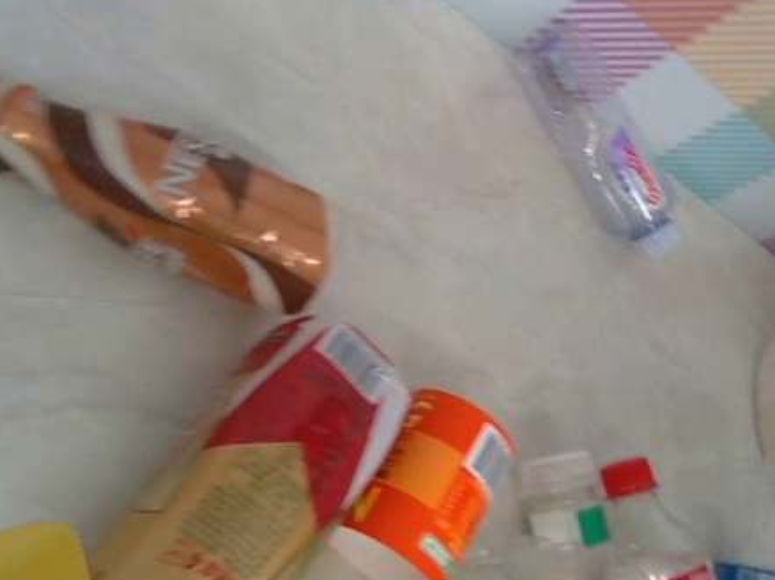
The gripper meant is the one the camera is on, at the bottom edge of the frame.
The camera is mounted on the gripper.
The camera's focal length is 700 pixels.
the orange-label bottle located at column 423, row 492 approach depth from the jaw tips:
15.5 cm
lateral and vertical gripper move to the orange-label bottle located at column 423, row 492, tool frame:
left: 0.2 cm / down: 12.6 cm
